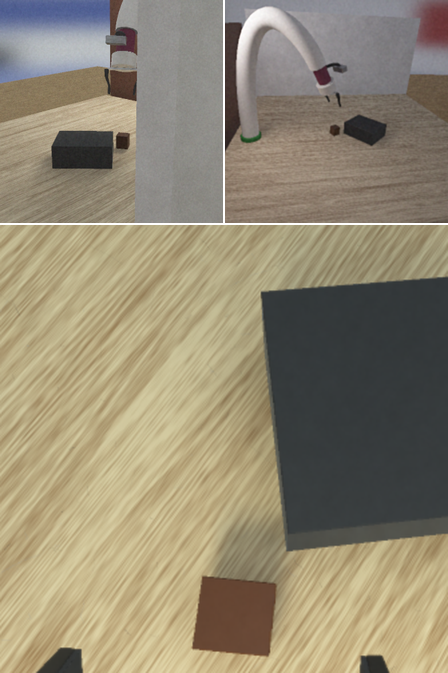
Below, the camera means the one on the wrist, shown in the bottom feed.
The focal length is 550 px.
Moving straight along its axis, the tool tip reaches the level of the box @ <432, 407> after 14.3 cm.
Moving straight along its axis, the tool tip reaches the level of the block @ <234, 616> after 11.5 cm.
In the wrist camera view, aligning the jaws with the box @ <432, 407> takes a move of 8.6 cm to the right and 5.4 cm up.
